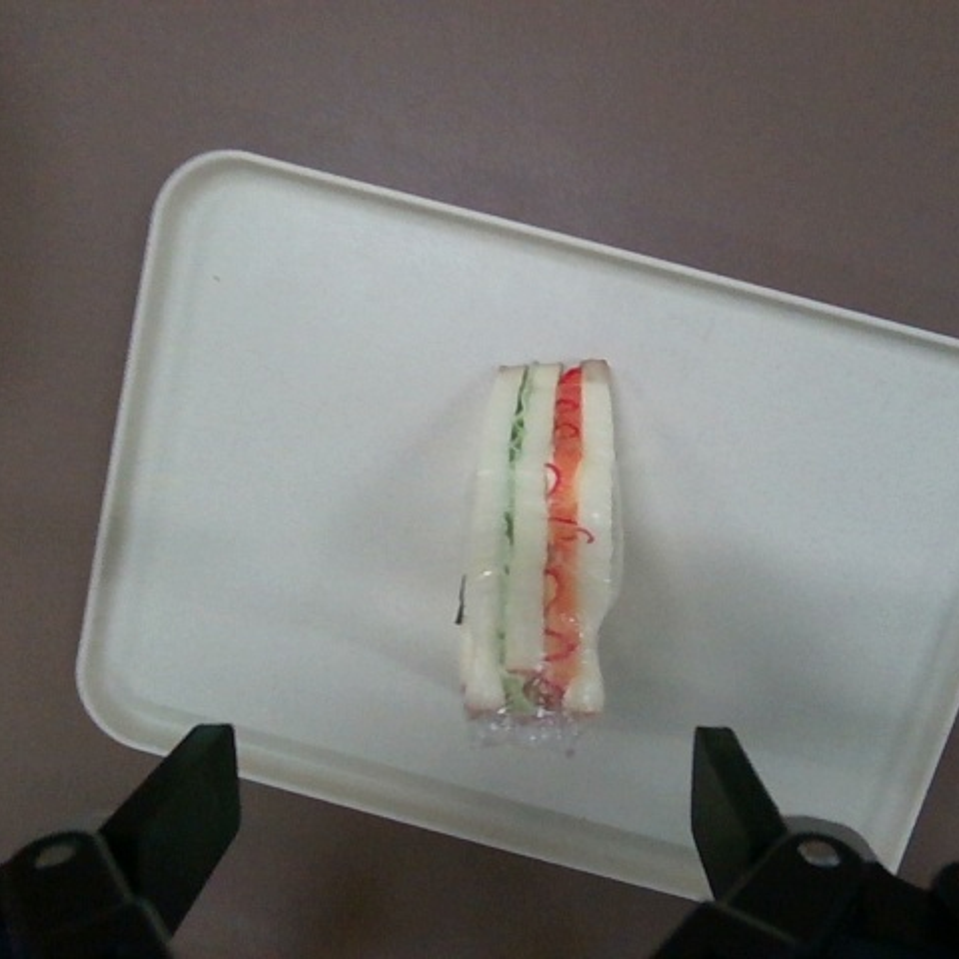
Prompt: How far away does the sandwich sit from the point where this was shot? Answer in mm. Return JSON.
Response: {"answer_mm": 265}

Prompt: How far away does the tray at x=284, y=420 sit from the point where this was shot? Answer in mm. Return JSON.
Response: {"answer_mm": 330}

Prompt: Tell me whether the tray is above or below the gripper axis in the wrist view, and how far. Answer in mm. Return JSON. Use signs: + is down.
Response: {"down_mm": -53}

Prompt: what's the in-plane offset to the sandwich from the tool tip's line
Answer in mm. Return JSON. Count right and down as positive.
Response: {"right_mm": 16, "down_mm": -8}

